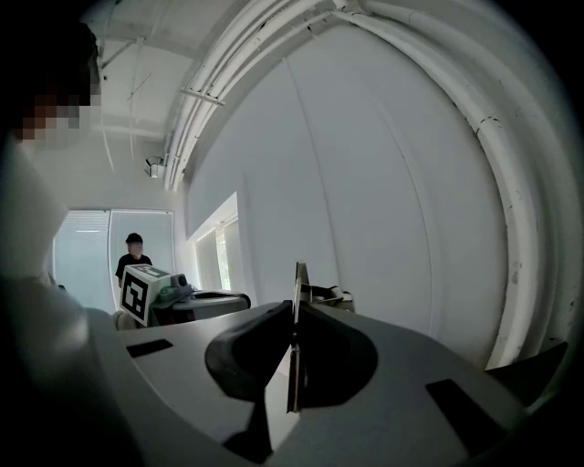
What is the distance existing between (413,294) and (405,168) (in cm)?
34.9

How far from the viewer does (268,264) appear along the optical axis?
25.77 inches

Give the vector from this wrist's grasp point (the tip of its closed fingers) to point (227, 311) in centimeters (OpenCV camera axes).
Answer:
(-8.5, 5.3, 5.8)

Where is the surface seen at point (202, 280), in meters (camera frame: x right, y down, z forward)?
(-1.663, 0.830, 2.145)

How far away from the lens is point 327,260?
1.509 ft

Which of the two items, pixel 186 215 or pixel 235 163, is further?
pixel 186 215

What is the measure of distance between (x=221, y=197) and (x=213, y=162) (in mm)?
608

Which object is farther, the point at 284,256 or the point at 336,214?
the point at 284,256

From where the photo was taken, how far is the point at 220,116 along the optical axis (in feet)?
4.409

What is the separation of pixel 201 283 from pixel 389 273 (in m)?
2.882

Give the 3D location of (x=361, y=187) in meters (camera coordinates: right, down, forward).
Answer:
(0.207, -0.145, 0.386)

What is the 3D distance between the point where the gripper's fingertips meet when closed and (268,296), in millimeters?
626

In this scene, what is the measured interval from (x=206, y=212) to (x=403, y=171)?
159.7 cm

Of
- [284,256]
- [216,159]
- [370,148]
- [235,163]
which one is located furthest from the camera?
[216,159]

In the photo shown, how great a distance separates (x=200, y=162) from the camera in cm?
174.5

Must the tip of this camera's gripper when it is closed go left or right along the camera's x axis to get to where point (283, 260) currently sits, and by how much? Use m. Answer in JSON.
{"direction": "left", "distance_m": 0.041}

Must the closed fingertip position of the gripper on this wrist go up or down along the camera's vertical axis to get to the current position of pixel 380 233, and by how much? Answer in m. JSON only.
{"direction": "up", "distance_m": 0.057}

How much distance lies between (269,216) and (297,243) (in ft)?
0.691

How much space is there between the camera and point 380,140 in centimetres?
33.6

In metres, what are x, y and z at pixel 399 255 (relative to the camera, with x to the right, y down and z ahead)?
(0.286, 0.058, 0.321)

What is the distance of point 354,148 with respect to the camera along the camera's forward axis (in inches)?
15.40

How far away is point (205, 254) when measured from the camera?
186.0cm

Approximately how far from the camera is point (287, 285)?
0.576 meters

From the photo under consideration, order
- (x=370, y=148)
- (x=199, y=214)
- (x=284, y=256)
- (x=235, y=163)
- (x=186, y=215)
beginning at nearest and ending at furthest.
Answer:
1. (x=370, y=148)
2. (x=284, y=256)
3. (x=235, y=163)
4. (x=199, y=214)
5. (x=186, y=215)

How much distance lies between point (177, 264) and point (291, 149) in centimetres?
289.4

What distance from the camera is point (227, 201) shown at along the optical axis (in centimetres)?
95.2

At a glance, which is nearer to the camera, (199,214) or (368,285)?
(368,285)
